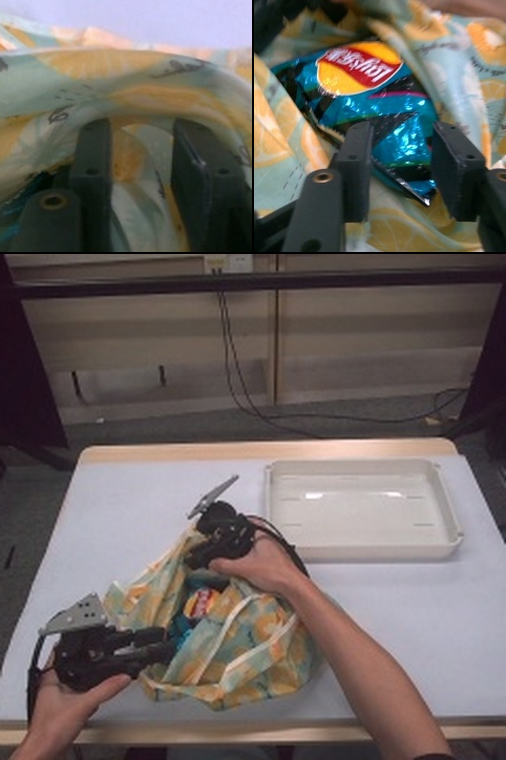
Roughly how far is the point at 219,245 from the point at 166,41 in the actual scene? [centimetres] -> 10.9cm
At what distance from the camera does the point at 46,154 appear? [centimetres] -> 10.5cm
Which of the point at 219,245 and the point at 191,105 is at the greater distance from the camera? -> the point at 191,105
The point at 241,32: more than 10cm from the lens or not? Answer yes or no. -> yes
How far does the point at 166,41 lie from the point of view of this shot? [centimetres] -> 16.4cm
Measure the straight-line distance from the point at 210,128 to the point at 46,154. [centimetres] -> 5.1cm
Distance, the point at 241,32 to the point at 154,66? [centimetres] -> 8.9cm
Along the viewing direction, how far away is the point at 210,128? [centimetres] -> 10.6cm
